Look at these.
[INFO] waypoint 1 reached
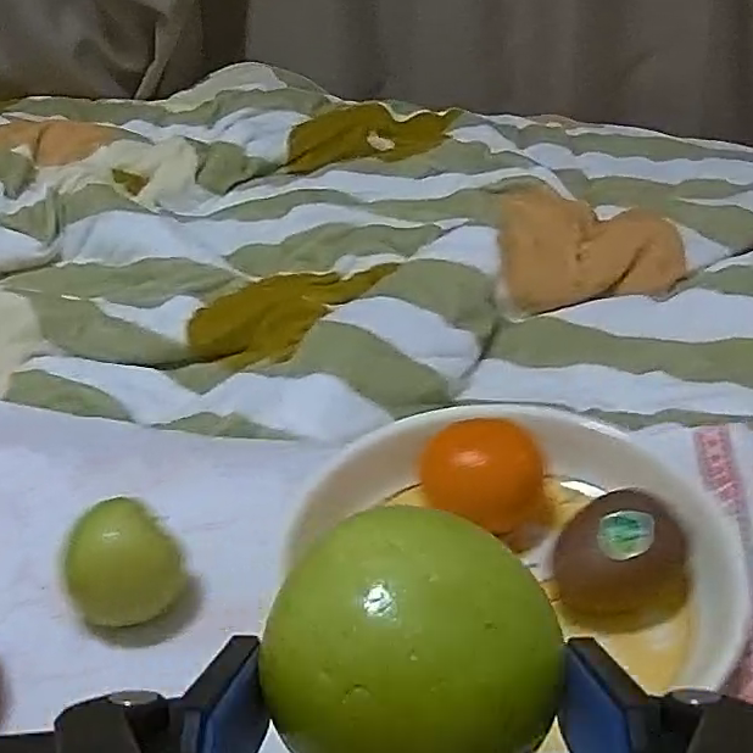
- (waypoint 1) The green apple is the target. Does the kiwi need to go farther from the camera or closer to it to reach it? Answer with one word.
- closer
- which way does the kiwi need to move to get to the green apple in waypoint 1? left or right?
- left
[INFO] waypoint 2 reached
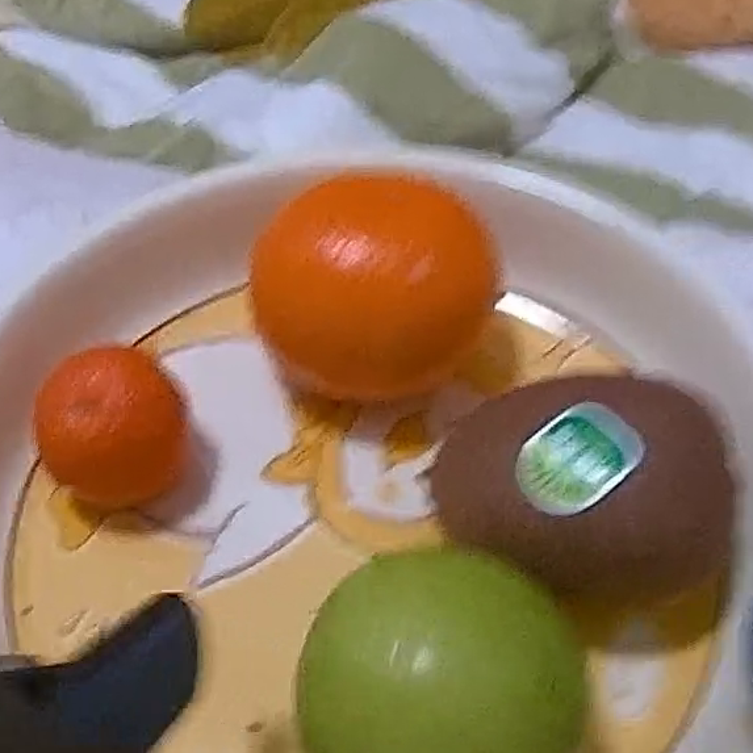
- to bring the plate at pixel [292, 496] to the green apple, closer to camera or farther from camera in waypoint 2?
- closer
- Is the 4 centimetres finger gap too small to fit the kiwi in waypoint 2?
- yes
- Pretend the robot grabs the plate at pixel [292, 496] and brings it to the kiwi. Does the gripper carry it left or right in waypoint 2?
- right
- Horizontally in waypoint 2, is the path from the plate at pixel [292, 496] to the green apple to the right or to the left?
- right
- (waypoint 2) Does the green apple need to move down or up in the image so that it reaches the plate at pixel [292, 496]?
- up
